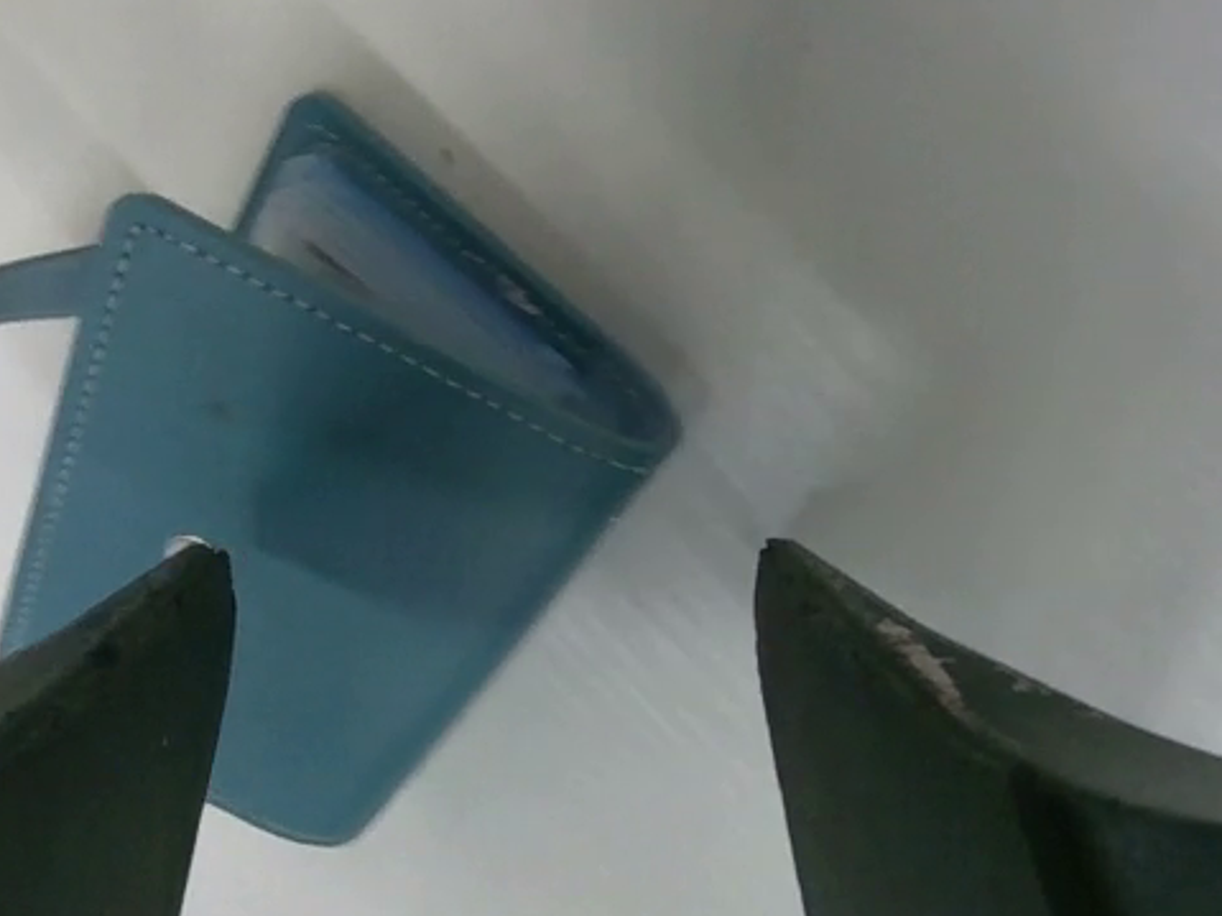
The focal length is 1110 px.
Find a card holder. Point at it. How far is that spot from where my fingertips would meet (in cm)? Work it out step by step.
Where the fingertips would meet: at (490, 567), depth ≈ 14.9 cm
Card holder: at (338, 491), depth ≈ 14.7 cm
Forward = object depth - fingertip depth = 14.7 - 14.9 = -0.2 cm
Right of the fingertips ≈ -2.0 cm
Down from the fingertips ≈ -1.0 cm
Total distance = √(forward² + right² + down²) = √((-0.2)² + (-2.0)² + (-1.0)²) = 2.2 cm
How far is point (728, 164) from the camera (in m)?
0.135
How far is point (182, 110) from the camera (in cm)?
17.7
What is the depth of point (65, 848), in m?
0.091
